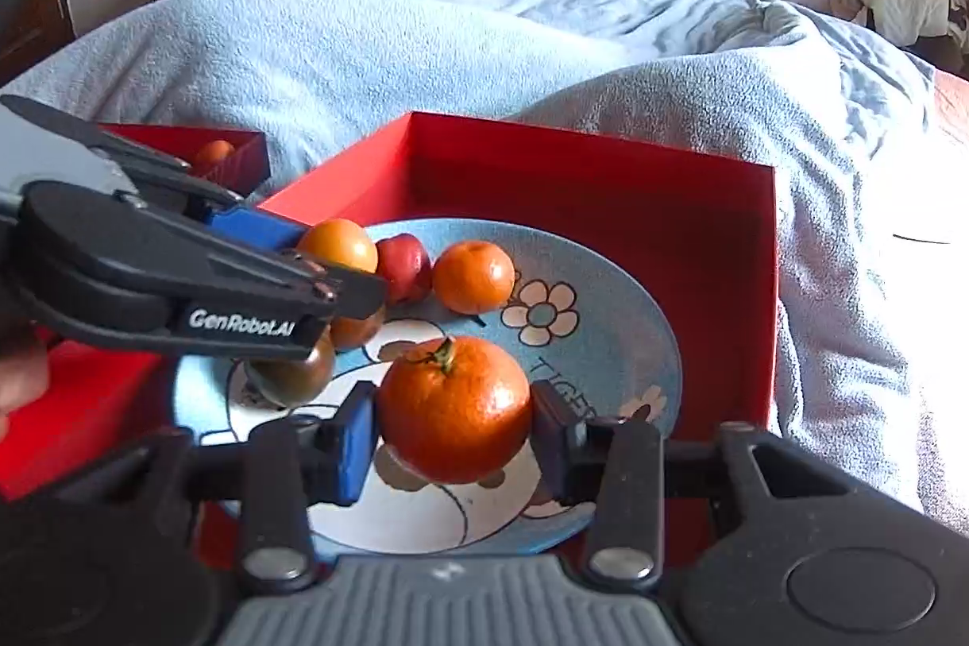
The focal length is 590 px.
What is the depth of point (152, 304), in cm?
10.9
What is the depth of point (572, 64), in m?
0.568
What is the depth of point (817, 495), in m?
0.067
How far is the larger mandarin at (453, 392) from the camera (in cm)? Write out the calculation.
True span: about 3.3 cm
Opposite edges: (451, 337), (457, 483)
Span in the image = sqrt((457 - 451)^2 + (483 - 337)^2) = 146 px
Depth = focal length * true span / span in the image = 590 * 3.3 / 146 = 13.3 cm
